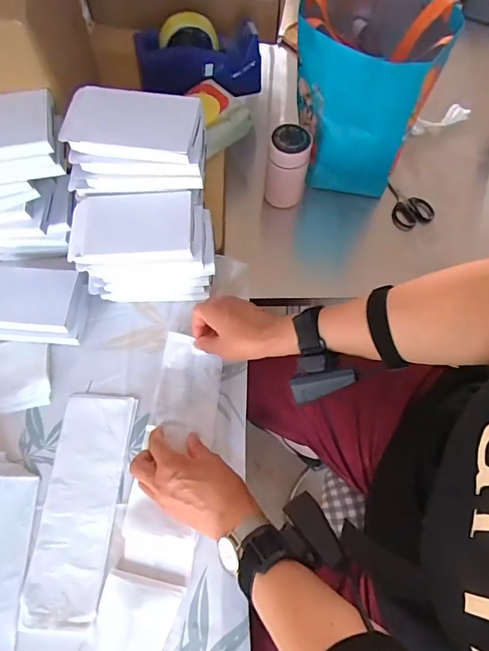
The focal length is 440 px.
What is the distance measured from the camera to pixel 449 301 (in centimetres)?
37.1

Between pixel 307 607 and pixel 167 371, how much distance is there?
326mm

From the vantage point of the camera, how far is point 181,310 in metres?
0.615

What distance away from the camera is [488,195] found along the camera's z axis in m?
0.799

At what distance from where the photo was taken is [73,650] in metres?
0.463

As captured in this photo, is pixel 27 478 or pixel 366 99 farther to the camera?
pixel 366 99

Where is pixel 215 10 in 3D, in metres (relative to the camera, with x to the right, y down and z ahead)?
(-0.057, -0.609, 0.845)

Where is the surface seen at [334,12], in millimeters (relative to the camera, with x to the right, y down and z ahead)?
(142, -496, 692)

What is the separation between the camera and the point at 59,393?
56.7 cm

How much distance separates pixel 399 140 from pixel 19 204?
554mm

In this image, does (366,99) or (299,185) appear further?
(299,185)

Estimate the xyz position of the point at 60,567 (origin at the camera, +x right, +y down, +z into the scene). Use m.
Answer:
(-0.205, 0.270, 0.487)

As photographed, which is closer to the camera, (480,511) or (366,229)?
(480,511)

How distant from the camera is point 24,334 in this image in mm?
588

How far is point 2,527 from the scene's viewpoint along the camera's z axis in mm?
498

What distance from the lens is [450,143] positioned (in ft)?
2.752

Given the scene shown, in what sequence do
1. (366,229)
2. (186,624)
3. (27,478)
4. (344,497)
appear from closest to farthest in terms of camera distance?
(186,624)
(27,478)
(344,497)
(366,229)

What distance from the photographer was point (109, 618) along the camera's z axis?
18.27 inches

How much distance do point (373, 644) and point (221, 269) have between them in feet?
1.567

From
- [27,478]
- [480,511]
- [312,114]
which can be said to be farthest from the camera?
[312,114]

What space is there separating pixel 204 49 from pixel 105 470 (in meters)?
0.673

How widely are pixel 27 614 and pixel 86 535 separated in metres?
0.091

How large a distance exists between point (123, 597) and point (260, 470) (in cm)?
62.2
